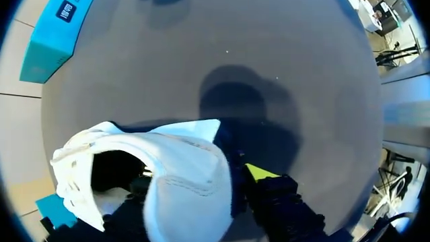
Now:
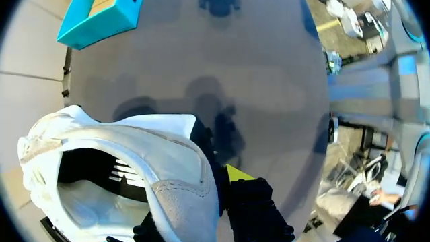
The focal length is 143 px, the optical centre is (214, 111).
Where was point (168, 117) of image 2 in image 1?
moved
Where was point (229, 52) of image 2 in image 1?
[180, 76]
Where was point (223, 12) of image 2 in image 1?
out of view
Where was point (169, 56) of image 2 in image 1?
[93, 99]
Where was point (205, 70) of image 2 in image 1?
[136, 125]
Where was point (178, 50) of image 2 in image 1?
[101, 87]
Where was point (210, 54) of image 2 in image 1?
[143, 87]
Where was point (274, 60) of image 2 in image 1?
[298, 83]
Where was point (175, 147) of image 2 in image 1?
moved
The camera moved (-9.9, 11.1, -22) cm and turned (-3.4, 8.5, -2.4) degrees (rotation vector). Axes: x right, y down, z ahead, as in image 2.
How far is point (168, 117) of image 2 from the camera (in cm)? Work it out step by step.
Match in image 1: it moved, so can't triangulate
Depth ≈ 11.7 cm
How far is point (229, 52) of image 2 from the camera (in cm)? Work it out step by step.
Match in image 1: (180, 76)
Lens distortion: small
With the camera's turn undone = (180, 76) rotated by (3.4, -8.5, 2.4) degrees = (158, 63)
Parallax in x = 158 - 229 = -71 px
Pixels from centre = 158 - 214 = -56 px
Depth = (focal length · move right - pixels from centre · move ahead) / parallax = (143 · (-9.9) - (-56) · (-22)) / (-71) = (-1415.7 - 1232) / (-71) = -2647.7 / (-71) = 37.3 cm
